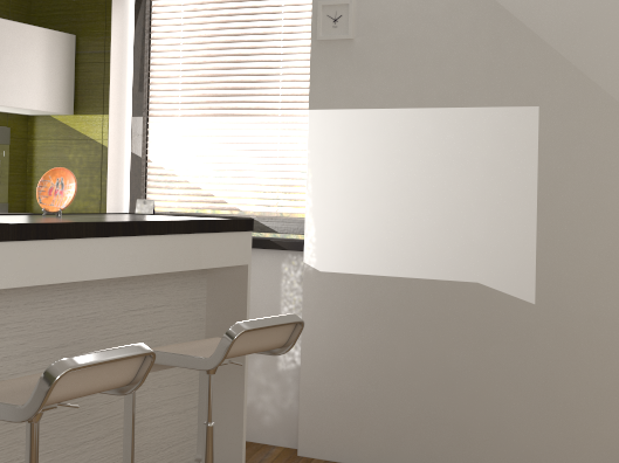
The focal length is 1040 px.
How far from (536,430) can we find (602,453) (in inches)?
11.1

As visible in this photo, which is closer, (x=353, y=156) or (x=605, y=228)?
(x=605, y=228)

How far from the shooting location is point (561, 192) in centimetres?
436

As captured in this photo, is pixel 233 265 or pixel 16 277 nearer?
pixel 16 277

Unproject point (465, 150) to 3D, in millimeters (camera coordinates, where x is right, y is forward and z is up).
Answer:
(682, 4540, 357)

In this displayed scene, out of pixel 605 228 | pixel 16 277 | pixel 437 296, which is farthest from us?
pixel 437 296

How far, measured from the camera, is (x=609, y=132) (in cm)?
426

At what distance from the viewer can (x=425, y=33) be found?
15.1ft

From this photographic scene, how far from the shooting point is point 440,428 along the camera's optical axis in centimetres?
462

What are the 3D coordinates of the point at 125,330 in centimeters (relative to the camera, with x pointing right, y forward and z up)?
(-71, 401, -38)

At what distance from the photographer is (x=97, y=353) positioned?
2.51m

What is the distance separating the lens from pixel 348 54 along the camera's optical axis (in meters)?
4.78

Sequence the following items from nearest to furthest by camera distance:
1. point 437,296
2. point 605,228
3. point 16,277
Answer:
point 16,277 → point 605,228 → point 437,296

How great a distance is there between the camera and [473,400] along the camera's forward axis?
179 inches

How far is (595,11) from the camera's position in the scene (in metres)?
4.28

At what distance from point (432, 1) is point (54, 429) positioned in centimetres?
243

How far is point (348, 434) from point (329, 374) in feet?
0.94

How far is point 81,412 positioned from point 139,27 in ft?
8.36

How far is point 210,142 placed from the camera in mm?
5482

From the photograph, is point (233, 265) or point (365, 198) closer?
point (233, 265)

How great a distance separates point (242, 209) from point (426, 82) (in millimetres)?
1294

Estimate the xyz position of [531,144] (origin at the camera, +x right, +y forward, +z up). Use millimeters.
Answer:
(946, 4407, 371)

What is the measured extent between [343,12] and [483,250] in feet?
4.19
